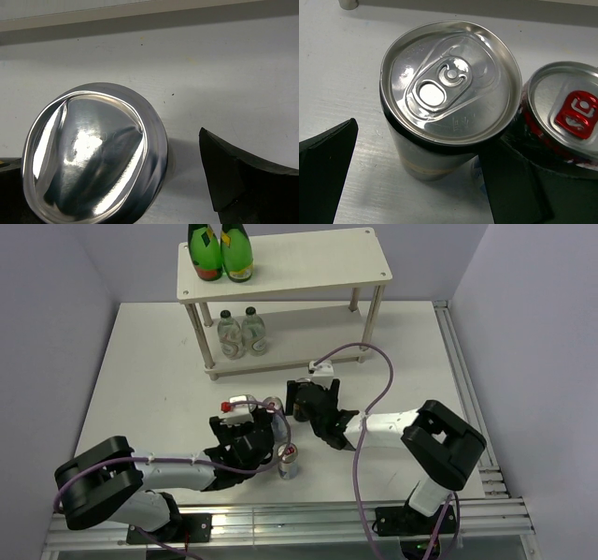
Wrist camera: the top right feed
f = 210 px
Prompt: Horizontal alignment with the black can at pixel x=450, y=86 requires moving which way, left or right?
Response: Pretty sure it's right.

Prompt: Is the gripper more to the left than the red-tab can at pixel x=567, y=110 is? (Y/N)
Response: Y.

